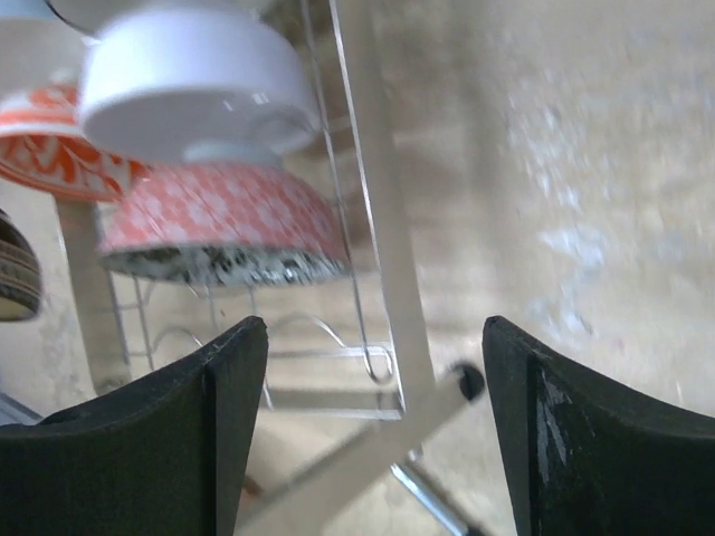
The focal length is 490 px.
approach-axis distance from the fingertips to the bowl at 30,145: 15 centimetres
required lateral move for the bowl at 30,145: left
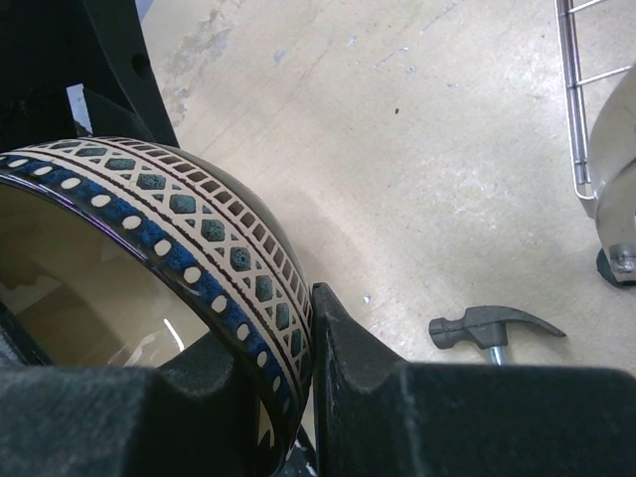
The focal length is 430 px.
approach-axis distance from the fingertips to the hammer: 3 centimetres
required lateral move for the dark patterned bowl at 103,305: left
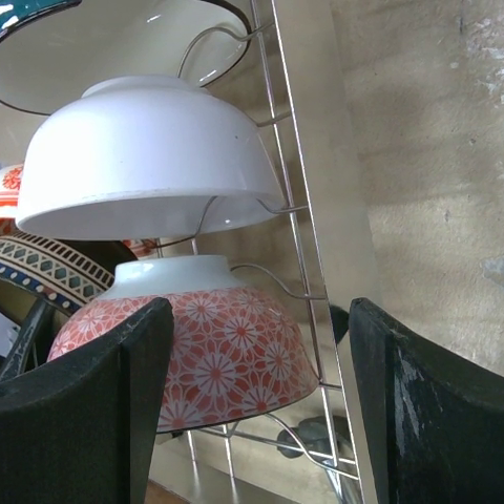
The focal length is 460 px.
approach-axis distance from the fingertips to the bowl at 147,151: 5 centimetres
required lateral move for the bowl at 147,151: left
